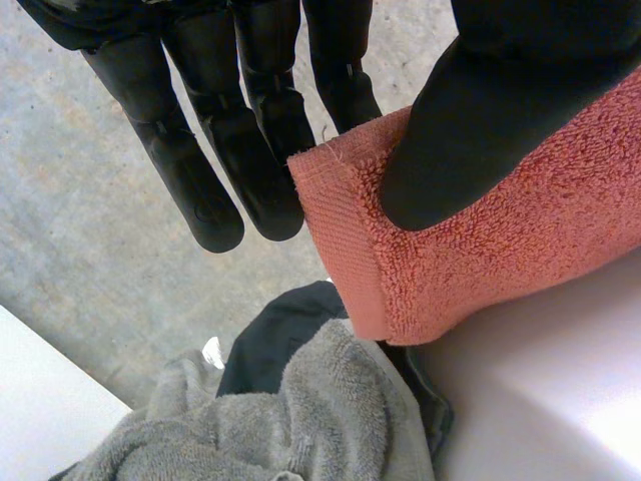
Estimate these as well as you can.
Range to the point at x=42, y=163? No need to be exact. 0.56 metres
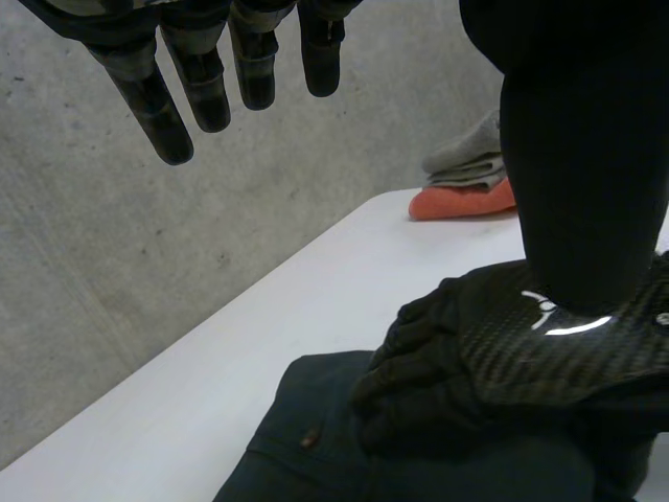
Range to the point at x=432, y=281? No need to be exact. 0.52 metres
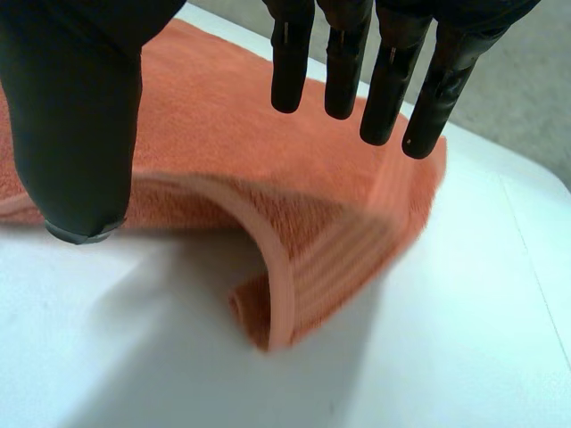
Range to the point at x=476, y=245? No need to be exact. 0.27 metres
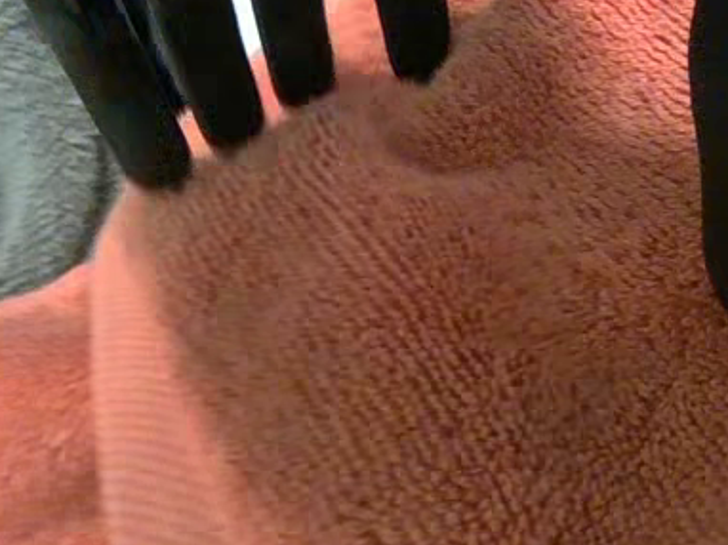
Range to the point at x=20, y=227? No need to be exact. 0.20 metres
